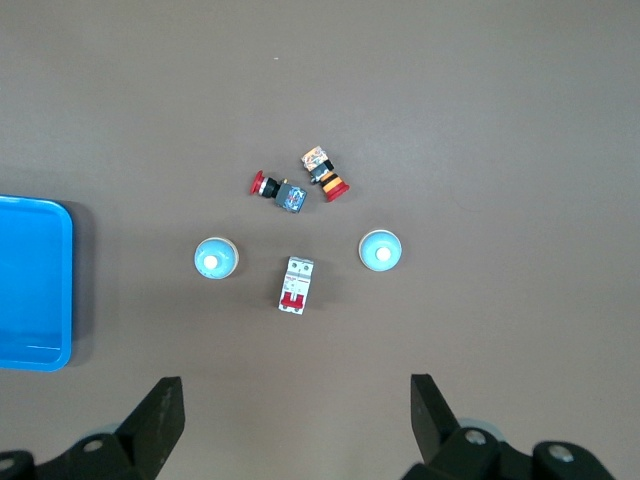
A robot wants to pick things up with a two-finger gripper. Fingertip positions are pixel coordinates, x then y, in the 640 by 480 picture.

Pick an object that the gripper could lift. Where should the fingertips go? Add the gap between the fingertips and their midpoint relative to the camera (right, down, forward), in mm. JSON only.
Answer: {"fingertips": [[272, 207], [288, 173]], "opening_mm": 56, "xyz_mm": [-62, -75, 576]}

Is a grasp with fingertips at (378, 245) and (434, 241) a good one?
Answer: No

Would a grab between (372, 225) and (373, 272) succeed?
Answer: Yes

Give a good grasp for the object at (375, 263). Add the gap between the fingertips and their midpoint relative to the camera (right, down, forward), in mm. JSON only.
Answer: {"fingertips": [[359, 267], [399, 230]], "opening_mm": 81, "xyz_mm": [86, 11, 588]}

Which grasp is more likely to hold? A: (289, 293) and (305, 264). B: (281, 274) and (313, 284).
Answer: B

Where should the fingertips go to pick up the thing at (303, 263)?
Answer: [[277, 280], [315, 288]]

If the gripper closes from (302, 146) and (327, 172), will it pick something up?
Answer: No

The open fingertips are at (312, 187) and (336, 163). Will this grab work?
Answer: Yes

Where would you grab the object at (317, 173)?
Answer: [[298, 160], [351, 188]]

